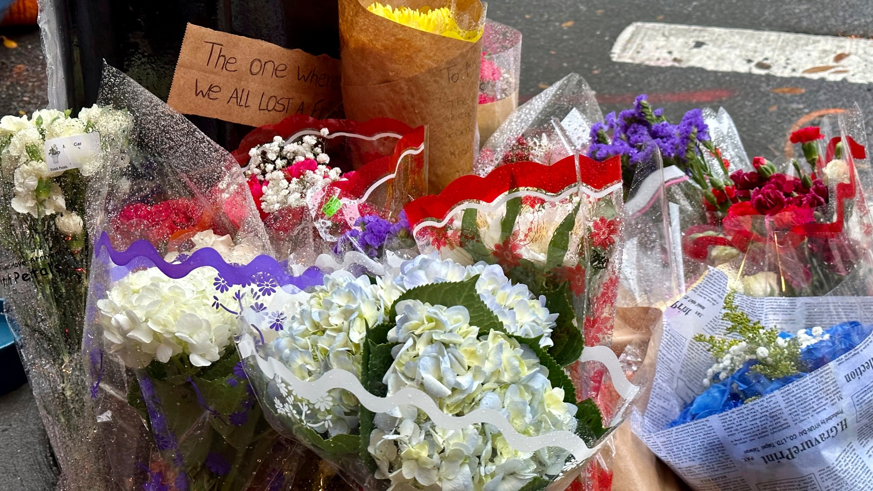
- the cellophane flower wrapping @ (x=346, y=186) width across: 0.2 metres
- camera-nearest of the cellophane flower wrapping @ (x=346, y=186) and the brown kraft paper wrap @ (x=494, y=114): the cellophane flower wrapping
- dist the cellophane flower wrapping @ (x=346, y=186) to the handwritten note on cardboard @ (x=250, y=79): 0.2 metres
